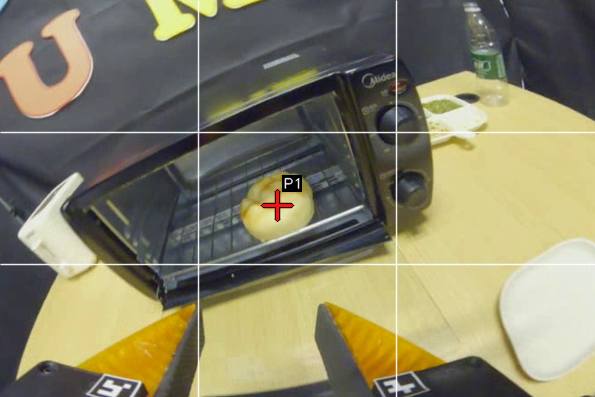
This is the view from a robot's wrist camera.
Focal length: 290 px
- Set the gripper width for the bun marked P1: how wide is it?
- 93 millimetres.
